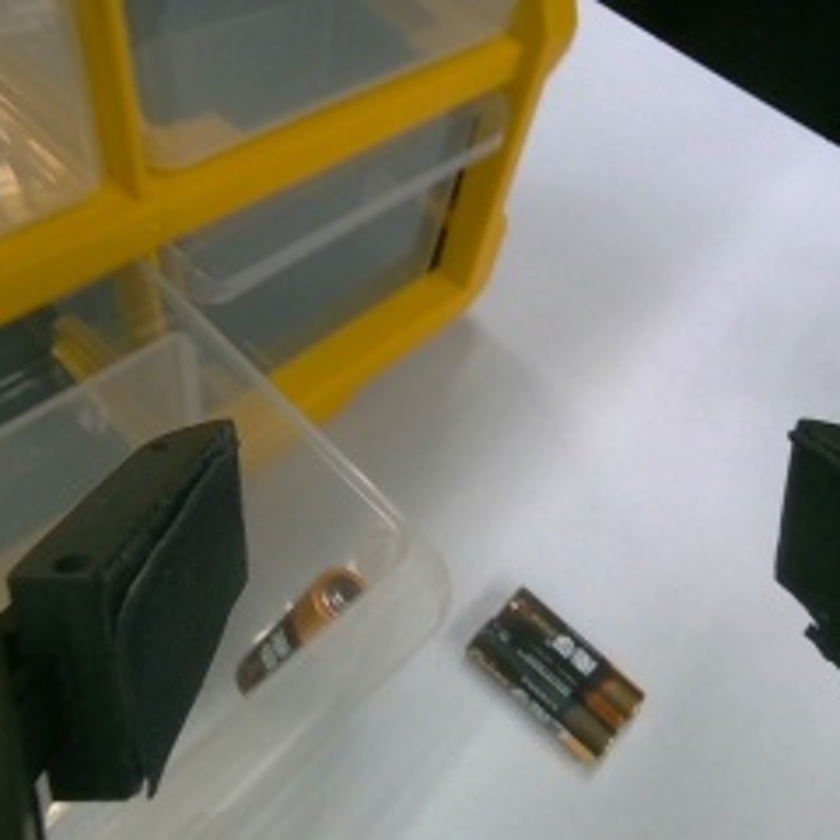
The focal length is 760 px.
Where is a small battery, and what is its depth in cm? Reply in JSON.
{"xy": [537, 656], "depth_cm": 22.7}
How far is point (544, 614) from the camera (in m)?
0.234
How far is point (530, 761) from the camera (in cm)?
22.2
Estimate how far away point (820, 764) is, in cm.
23.9
